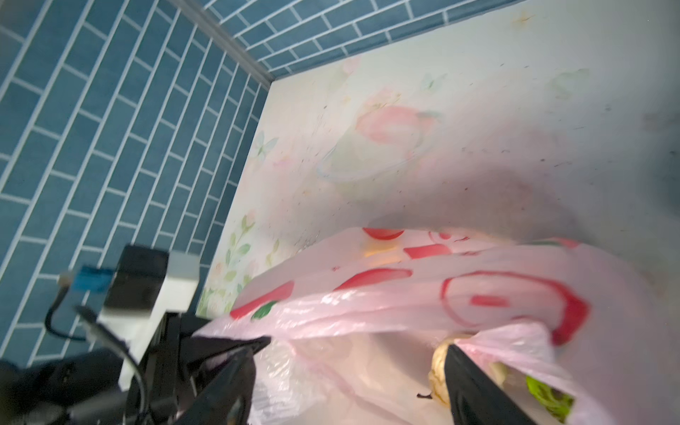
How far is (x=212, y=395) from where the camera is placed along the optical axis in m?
0.070

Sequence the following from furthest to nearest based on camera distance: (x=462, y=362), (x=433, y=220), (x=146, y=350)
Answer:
(x=433, y=220)
(x=146, y=350)
(x=462, y=362)

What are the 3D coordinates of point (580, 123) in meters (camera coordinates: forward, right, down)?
(0.303, 0.298, -0.116)

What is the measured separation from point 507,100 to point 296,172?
1.402 ft

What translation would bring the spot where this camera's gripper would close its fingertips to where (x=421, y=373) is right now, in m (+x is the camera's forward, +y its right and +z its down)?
(0.230, 0.104, 0.142)

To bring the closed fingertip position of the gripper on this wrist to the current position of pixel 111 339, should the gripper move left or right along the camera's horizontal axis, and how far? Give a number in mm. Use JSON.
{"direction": "left", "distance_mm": 152}

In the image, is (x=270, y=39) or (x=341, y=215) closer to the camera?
(x=341, y=215)

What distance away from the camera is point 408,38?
1.637ft

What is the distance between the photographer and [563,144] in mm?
306

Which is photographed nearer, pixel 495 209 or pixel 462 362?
pixel 462 362

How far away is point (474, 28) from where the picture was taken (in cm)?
42.0

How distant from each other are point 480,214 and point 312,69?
22.53 inches

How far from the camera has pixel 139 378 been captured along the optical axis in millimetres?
170

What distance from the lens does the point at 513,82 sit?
14.19 inches

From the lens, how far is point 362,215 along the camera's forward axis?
446 millimetres

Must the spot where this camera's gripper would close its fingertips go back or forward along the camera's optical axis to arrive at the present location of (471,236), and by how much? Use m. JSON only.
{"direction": "forward", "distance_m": 0.242}

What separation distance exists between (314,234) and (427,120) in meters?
0.293

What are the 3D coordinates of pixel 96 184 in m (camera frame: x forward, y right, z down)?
(0.516, -0.537, -0.075)

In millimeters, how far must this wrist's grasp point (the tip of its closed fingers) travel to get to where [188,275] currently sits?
133

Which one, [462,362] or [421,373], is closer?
[462,362]

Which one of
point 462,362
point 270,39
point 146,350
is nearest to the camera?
point 462,362

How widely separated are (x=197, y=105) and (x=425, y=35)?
0.588 meters

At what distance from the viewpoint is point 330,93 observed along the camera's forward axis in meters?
0.590

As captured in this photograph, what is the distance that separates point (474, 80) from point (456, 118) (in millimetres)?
66

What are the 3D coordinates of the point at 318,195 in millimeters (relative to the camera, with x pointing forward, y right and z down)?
(521, -58, -52)

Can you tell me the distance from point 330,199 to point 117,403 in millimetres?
387

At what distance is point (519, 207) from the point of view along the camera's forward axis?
315 mm
